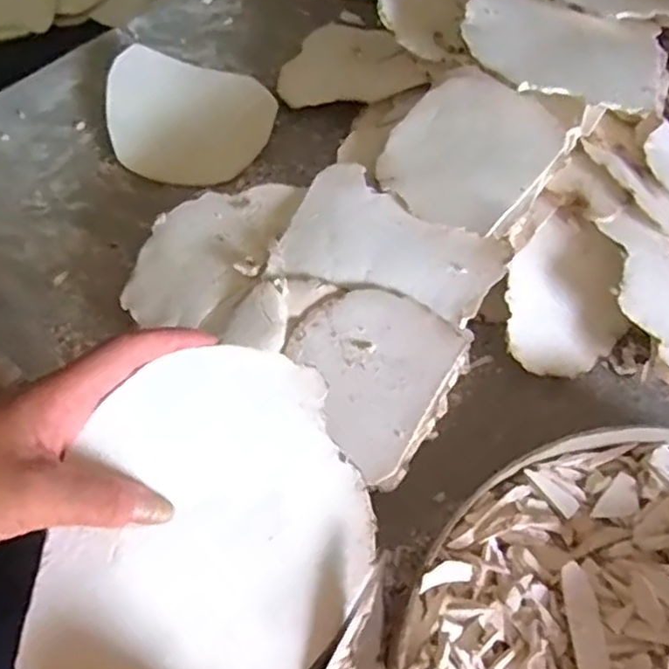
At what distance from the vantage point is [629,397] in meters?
0.458

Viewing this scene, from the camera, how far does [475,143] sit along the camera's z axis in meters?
0.449

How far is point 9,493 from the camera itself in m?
0.261

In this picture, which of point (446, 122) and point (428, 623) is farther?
point (446, 122)

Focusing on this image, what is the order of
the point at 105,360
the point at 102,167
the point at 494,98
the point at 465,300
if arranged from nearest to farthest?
the point at 105,360, the point at 465,300, the point at 494,98, the point at 102,167

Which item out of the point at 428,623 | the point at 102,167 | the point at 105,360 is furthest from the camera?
the point at 102,167

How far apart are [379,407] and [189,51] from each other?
0.382 metres

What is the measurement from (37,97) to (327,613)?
1.518ft

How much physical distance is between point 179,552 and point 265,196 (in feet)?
0.796

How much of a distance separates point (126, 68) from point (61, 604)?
0.429 m

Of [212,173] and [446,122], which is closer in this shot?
[446,122]

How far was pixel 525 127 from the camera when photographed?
0.453 m

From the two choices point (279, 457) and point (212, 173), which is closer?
point (279, 457)

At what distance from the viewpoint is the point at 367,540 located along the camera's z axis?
1.055 feet

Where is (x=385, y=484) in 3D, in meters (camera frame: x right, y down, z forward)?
(0.028, 0.083, 0.382)

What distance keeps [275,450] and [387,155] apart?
0.223 meters

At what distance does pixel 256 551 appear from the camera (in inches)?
12.18

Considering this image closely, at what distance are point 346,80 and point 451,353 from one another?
279mm

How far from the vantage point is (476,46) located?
47.4cm

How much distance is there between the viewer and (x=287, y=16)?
0.637 meters

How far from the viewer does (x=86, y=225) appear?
494mm

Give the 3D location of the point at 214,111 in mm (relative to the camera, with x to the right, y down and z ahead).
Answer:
(-96, -178, 555)

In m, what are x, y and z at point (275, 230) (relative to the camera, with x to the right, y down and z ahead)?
(-0.037, -0.066, 0.440)
